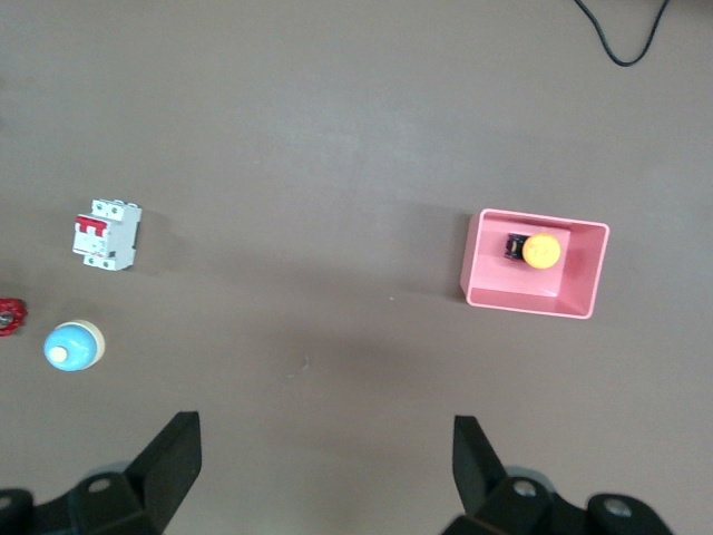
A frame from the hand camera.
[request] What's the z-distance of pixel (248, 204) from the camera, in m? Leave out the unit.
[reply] 0.534
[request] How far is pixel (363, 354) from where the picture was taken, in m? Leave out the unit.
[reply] 0.566
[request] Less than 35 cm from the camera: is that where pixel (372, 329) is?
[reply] no
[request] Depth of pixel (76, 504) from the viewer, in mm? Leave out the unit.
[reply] 100
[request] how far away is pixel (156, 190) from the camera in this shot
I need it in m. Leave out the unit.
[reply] 0.531
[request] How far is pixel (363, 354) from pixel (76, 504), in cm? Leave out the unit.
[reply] 47.5
